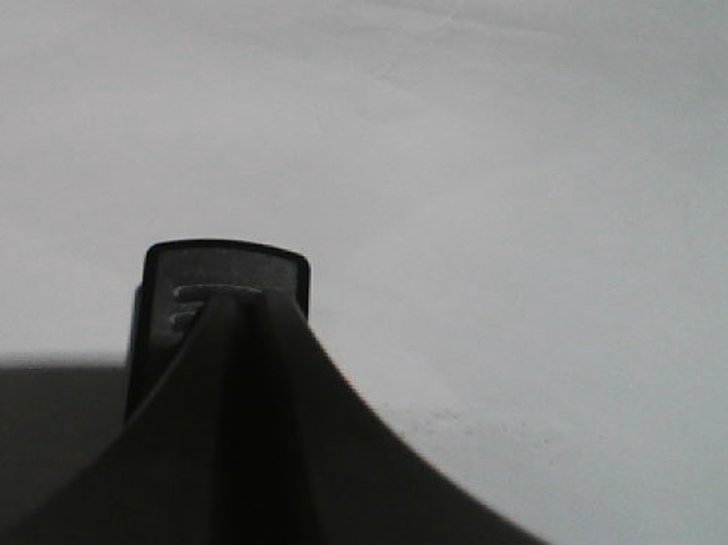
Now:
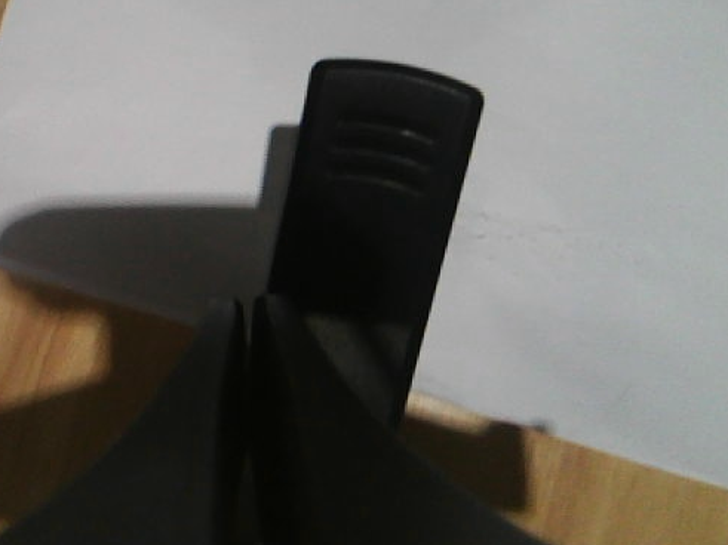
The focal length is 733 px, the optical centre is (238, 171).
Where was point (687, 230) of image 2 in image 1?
[592, 394]
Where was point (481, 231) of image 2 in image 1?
hidden
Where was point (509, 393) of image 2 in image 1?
out of view
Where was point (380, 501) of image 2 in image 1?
on the gripper
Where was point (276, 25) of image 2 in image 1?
[106, 211]
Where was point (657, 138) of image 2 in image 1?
[539, 292]
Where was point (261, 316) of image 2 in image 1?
on the gripper
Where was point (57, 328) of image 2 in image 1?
out of view
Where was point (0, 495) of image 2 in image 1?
out of view
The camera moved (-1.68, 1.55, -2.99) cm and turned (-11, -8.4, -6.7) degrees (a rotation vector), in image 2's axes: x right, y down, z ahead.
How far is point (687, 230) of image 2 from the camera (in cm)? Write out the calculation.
Match in image 1: (592, 394)
Lens distortion: small
Without the rotation = (592, 394) rotated by (11, 8.4, 6.7) degrees = (693, 306)
Parallax in y = 306 - 230 = 76 px
Pixels from centre = 306 - 171 = 135 px
Depth = (focal length * move down - pixels from centre * move ahead) / parallax = (733 * 1.55 - 135 * (-2.99)) / 76 = (1136.15 - (-403.65)) / 76 = 1539.8 / 76 = 20.3 cm
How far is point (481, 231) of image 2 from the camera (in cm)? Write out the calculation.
Match in image 1: hidden, so can't triangulate
Estimated depth ~ 21.0 cm
